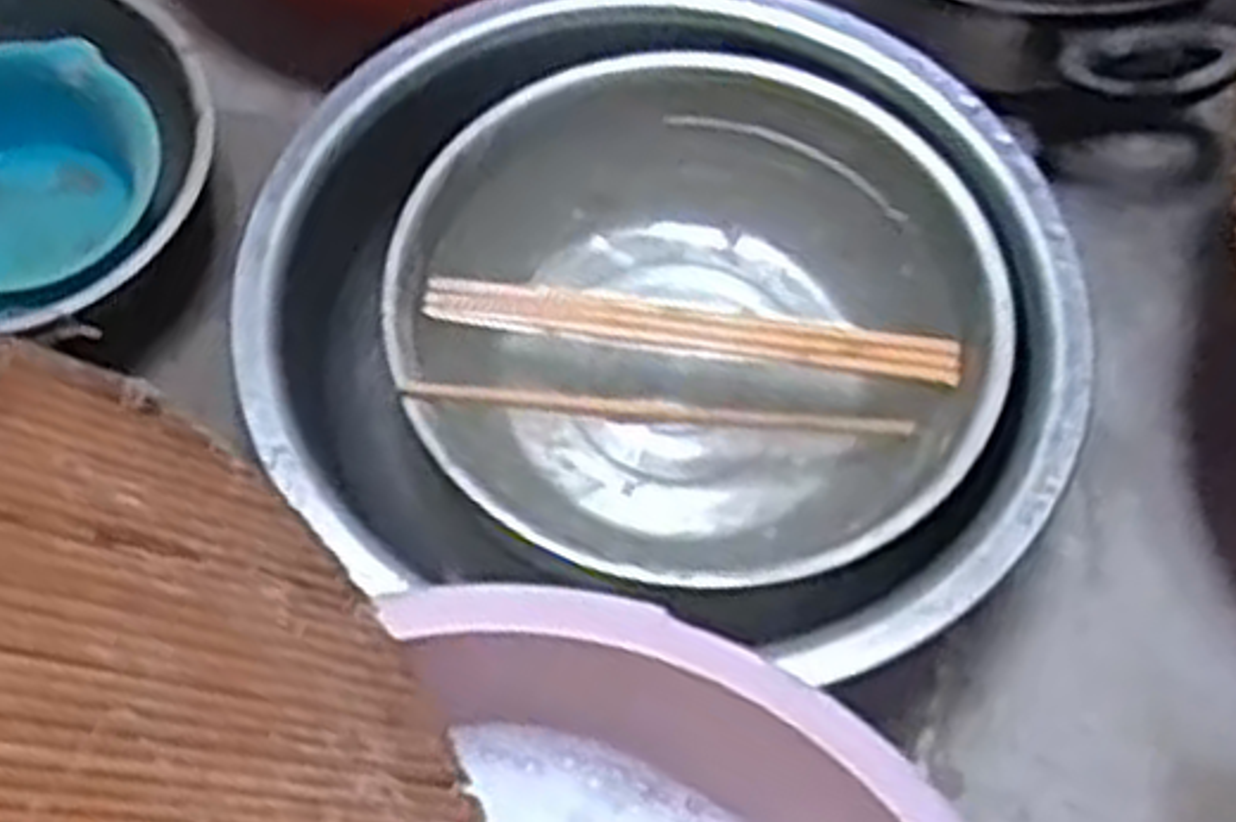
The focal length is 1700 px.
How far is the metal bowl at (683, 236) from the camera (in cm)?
77.9
